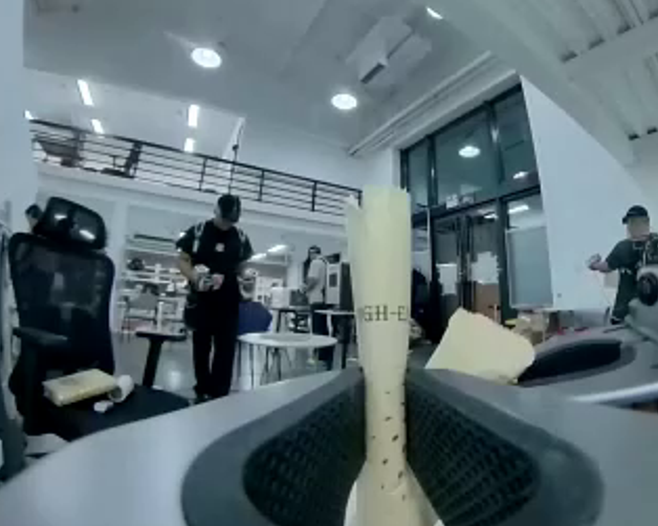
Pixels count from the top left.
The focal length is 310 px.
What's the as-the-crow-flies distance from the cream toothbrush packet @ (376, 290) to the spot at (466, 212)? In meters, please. About 5.625 meters.
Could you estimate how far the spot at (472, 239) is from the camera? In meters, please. About 5.026 meters.
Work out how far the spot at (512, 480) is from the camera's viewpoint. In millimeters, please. About 59 millimeters.
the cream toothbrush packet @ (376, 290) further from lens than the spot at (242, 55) Nope.
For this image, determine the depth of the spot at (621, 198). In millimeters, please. About 2637 millimeters.
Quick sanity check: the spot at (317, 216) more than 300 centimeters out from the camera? Yep.
